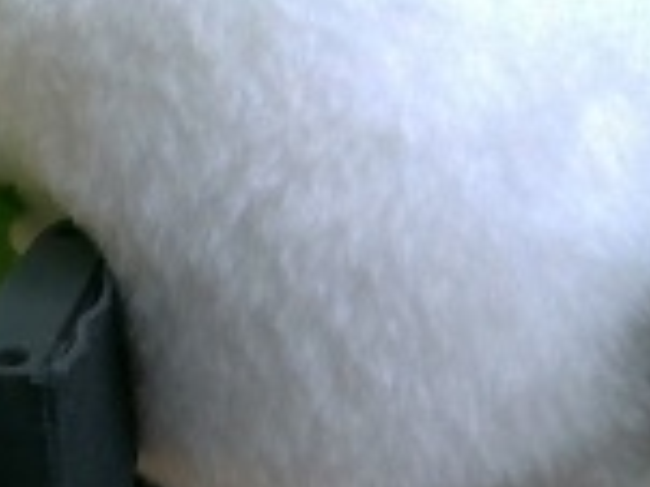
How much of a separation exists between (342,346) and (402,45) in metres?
0.03

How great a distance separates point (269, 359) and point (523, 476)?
3.0cm

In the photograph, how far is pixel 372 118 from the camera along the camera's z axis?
9.1 cm

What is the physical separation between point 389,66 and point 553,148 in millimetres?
18

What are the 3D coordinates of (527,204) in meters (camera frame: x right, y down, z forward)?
(0.020, -0.004, 0.092)

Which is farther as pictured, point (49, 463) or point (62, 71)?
point (62, 71)

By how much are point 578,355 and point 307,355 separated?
0.087 ft

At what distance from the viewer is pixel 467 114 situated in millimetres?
92

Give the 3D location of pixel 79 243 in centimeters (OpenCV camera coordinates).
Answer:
(-2.4, 0.0, 9.0)

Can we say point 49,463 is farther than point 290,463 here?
No

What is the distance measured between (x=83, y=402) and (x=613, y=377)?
0.05 metres

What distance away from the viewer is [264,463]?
0.10 m

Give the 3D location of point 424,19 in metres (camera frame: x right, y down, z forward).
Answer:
(0.010, -0.022, 0.092)

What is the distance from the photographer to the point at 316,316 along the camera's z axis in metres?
0.09

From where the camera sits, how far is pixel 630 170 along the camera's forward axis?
95 mm

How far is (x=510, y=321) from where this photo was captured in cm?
9.4

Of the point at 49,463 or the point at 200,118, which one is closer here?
the point at 49,463

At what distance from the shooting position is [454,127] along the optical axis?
0.09 m

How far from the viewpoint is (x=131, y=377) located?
0.295ft

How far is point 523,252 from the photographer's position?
0.304 ft
